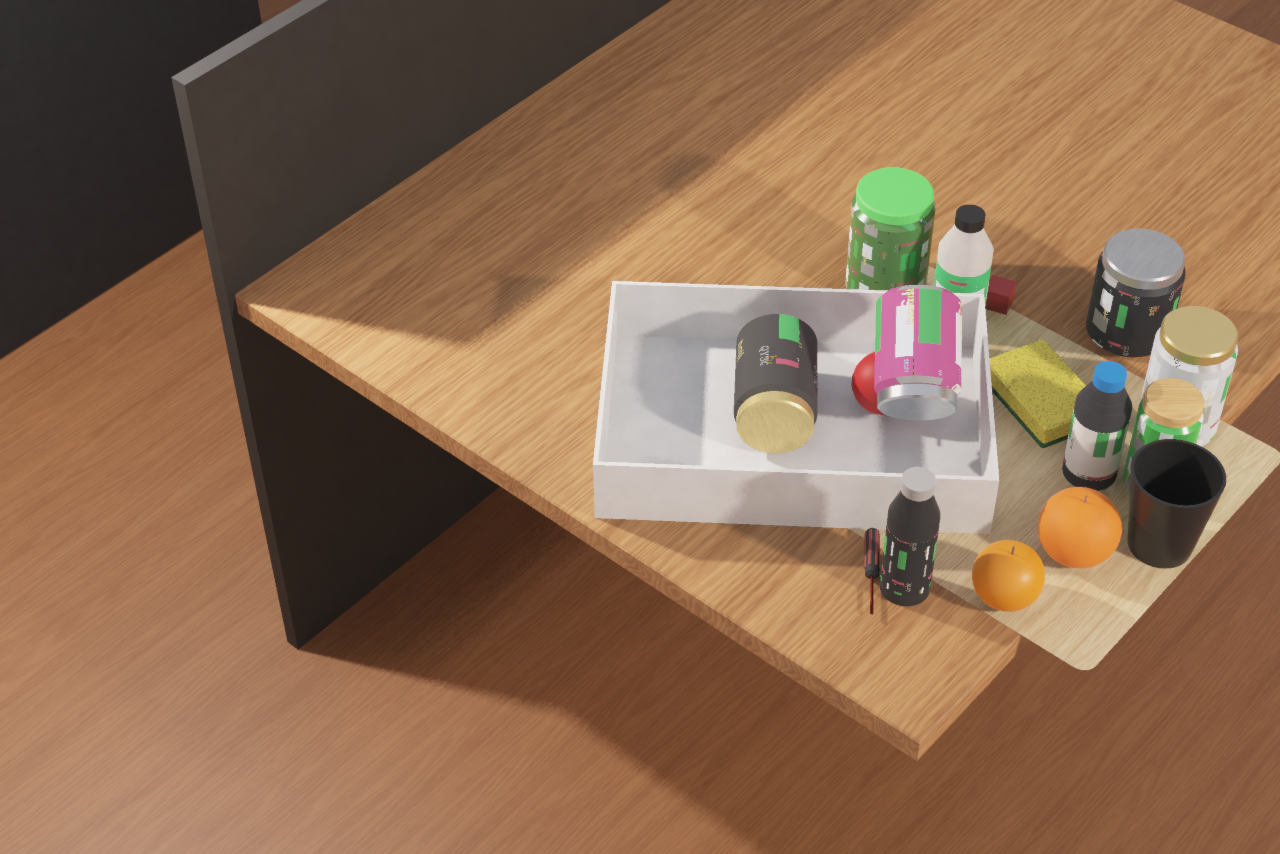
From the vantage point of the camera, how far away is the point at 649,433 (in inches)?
82.12

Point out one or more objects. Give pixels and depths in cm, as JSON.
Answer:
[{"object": "sponge", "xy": [1037, 390], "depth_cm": 208.9}]

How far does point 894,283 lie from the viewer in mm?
2179

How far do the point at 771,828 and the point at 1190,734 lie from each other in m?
0.540

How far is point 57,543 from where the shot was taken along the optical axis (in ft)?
9.184

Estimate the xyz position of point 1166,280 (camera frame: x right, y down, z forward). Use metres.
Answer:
(0.528, -0.147, 2.087)

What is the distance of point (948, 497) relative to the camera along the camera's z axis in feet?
6.430

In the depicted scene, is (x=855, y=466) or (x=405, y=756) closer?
(x=855, y=466)

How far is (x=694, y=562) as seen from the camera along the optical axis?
197.1cm

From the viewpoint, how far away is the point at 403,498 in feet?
8.831

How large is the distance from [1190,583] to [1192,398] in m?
0.848

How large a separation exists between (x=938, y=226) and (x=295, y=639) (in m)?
0.978

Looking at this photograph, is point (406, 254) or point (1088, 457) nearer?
point (1088, 457)

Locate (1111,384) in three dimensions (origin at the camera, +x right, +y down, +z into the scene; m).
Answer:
(0.440, -0.040, 1.943)

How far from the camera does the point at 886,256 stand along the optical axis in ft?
7.064

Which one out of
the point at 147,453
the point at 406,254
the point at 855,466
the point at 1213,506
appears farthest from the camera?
the point at 147,453

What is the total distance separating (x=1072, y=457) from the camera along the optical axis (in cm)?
201.7

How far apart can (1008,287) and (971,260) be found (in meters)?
0.111
